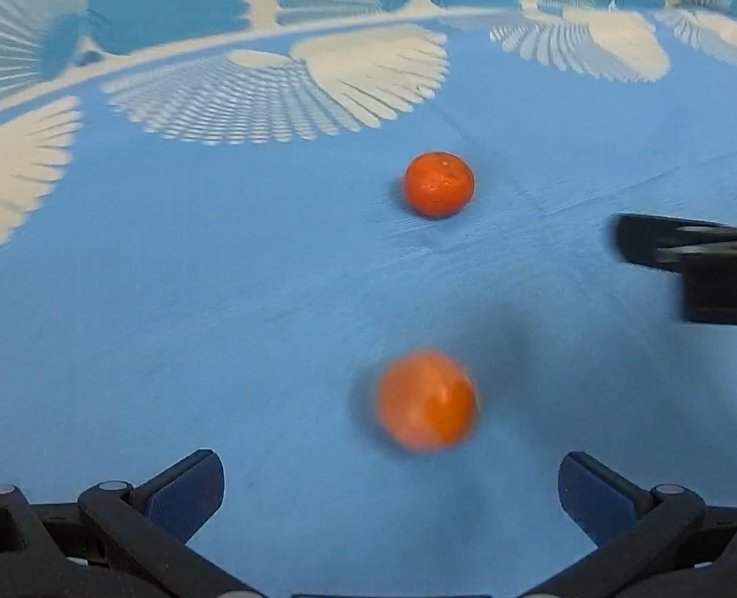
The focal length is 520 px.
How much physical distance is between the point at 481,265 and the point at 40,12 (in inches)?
14.26

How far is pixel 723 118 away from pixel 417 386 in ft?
1.403

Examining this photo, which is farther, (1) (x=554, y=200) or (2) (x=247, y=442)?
(1) (x=554, y=200)

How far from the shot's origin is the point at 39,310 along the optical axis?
227 millimetres

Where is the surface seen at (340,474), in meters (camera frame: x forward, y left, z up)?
(0.186, 0.011, -0.066)

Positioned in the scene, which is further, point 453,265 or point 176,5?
point 176,5

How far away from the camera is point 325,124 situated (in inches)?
12.60

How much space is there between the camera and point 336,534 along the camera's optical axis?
172 mm

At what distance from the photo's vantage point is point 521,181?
0.962 ft

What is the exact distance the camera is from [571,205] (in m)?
0.283

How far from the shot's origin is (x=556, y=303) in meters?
0.239

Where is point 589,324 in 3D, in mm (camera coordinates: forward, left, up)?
(231, -106, -11)

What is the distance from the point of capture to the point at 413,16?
16.99 inches

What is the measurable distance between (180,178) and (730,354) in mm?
324

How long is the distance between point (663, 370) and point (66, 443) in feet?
0.899

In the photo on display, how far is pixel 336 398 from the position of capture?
20.5cm

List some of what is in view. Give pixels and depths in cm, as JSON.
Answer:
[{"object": "blue sheet", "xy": [131, 312], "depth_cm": 22.9}]
